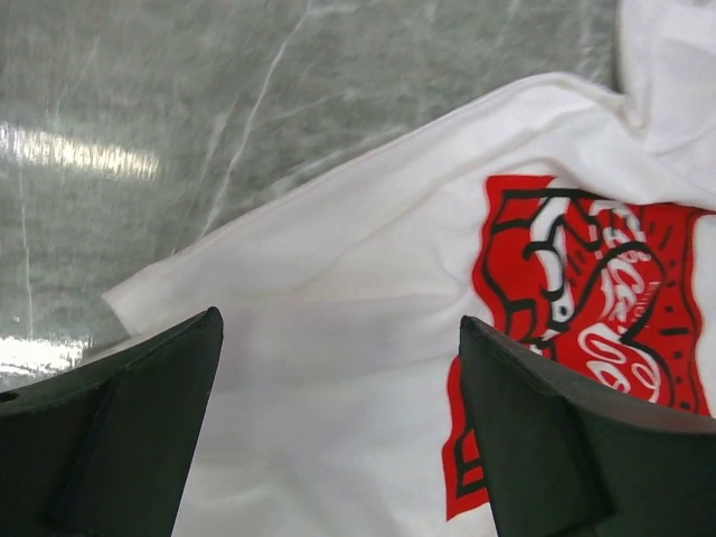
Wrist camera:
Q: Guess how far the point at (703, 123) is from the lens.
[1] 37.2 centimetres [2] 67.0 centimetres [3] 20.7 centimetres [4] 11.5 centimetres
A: 1
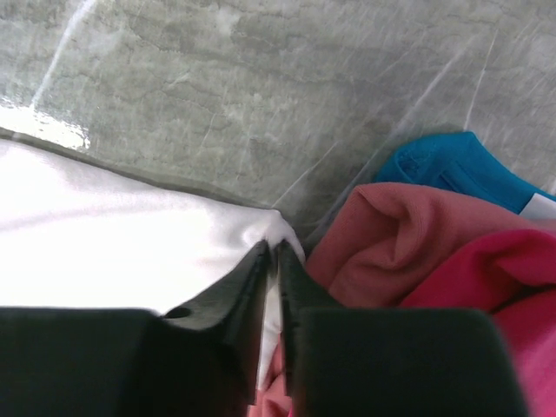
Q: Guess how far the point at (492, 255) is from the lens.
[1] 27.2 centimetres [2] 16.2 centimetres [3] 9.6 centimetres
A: 3
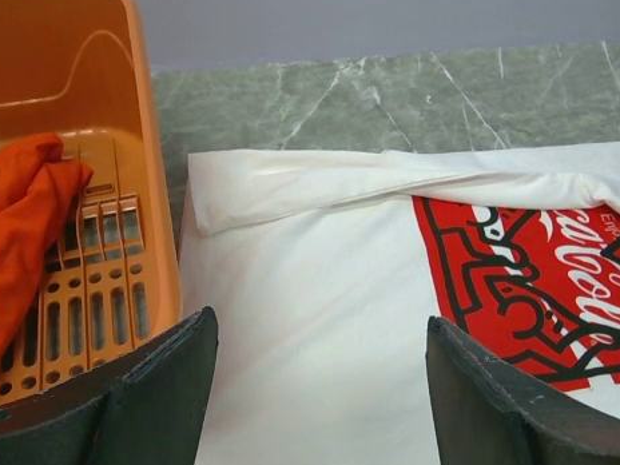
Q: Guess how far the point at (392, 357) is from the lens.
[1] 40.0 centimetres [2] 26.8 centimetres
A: 1
